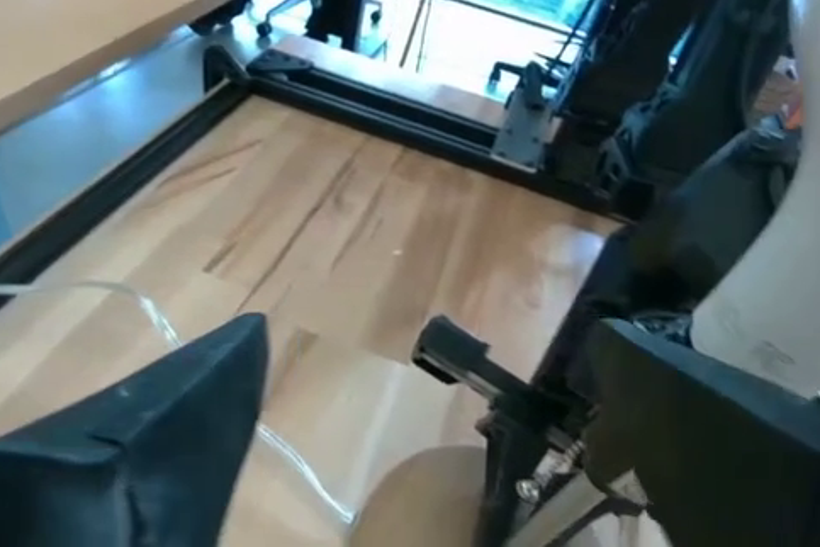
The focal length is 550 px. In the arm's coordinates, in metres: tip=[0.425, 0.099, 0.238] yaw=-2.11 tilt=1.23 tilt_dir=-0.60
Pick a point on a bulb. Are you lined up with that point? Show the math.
Bulb: pixel (800, 316)
Where the gripper would land if it went straight down: below the picture
Error right in the picture ≈ 0.081 m
Error up in the picture ≈ 0.007 m
Picture right, in the arm's axes = (cos(yaw), sin(yaw)) = (cos(-2.11), sin(-2.11)) = (-0.513, -0.858)
Picture up, in the arm's axes = (-sin(yaw), cos(yaw)) = (0.858, -0.513)
Move = error right * picture right + error up * picture up = 0.081 * (-0.513, -0.858) + 0.007 * (0.858, -0.513) = (-0.036, -0.073) m
Target = tip + move = (0.425, 0.099) + (-0.036, -0.073) = (0.389, 0.026) m
Distance to move = sqrt((-0.036)^2 + (-0.073)^2) = 0.081 m
Lined up (within 0.02 m)? 0.081 >= 0.02, so no
